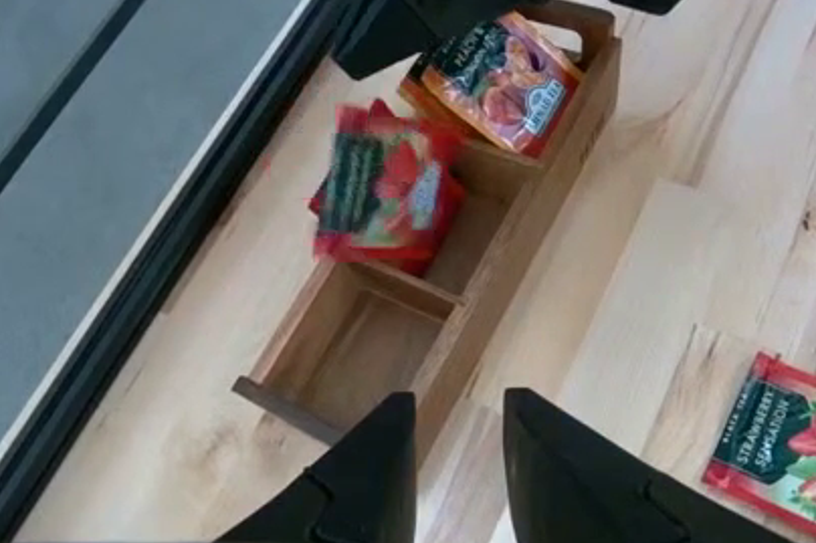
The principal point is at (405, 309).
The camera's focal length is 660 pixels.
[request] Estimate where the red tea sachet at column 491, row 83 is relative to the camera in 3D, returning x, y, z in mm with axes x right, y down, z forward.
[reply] [42, -109, 315]
